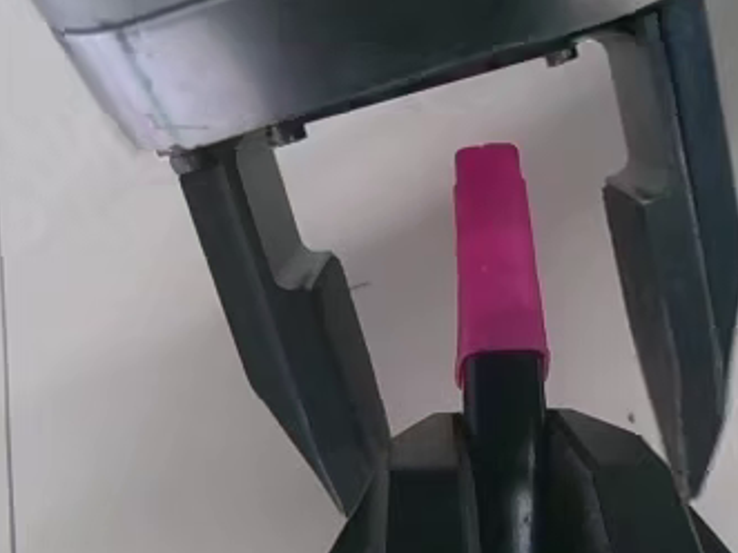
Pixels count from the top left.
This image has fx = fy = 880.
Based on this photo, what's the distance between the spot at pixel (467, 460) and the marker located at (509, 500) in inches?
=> About 0.3 inches apart.
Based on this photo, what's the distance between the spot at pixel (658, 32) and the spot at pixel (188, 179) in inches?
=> About 2.2 inches apart.
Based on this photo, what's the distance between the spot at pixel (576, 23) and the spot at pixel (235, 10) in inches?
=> About 1.2 inches apart.
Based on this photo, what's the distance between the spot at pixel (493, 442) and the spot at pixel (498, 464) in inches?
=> About 0.1 inches apart.
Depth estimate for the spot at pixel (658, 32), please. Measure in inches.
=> 3.8 inches or so.
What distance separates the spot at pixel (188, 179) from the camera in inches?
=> Its depth is about 4.2 inches.
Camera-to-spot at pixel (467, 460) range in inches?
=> I'd estimate 3.2 inches.
